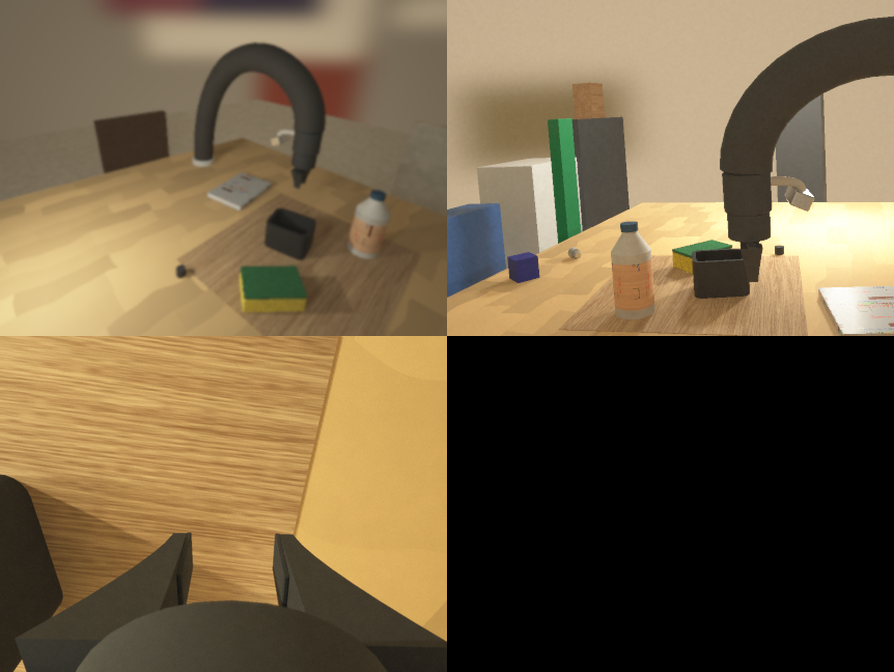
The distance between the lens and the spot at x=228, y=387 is 17.8 centimeters.
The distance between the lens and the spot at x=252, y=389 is 17.8 centimeters.
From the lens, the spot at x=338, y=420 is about 18.3 centimeters away.
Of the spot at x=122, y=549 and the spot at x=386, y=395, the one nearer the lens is the spot at x=386, y=395.
